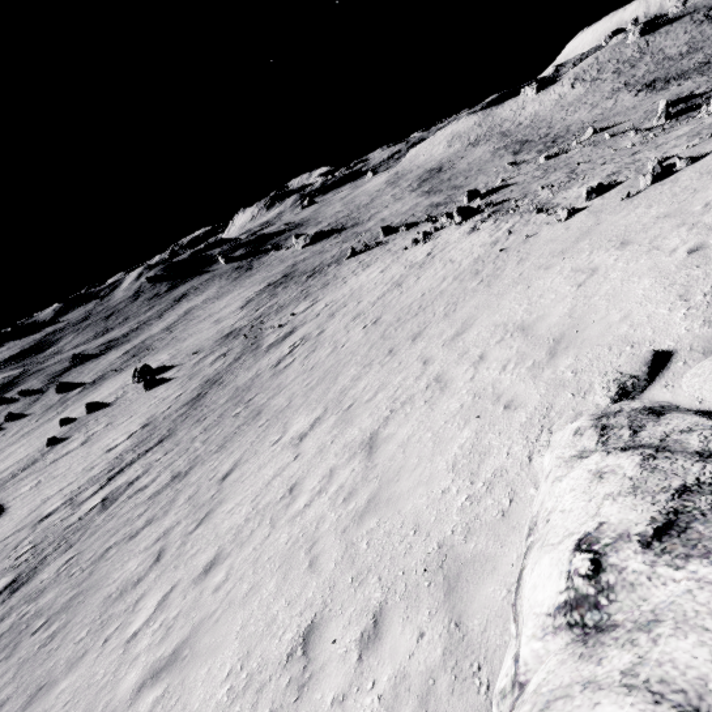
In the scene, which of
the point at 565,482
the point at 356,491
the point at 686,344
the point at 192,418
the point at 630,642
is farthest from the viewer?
the point at 192,418

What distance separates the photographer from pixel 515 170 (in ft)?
163

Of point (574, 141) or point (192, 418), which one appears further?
point (574, 141)

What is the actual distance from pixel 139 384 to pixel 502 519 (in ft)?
121

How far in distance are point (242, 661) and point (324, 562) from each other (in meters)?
1.70

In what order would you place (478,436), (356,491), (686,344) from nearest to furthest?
(686,344) → (478,436) → (356,491)

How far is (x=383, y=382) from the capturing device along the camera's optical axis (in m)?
11.6

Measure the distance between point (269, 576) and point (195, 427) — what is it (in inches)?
499

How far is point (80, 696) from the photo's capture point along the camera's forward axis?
7.75m

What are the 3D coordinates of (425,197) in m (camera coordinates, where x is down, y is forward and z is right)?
(-24.37, 64.56, 10.91)

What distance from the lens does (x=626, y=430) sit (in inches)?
165

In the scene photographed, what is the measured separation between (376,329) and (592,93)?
86.6 m

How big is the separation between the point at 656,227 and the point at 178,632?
41.2 feet

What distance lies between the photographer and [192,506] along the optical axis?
39.7 ft

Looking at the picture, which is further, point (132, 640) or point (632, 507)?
point (132, 640)

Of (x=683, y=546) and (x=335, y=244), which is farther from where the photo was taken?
(x=335, y=244)

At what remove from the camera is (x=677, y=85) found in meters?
52.2

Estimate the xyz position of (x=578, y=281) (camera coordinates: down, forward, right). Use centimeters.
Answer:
(-166, 909, 498)

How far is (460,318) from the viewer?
1212 centimetres

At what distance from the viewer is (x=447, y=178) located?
238 feet

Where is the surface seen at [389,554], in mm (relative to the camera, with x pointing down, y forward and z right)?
(2855, 5926, 506)

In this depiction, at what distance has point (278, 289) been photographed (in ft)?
162

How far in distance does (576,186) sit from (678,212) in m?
12.2
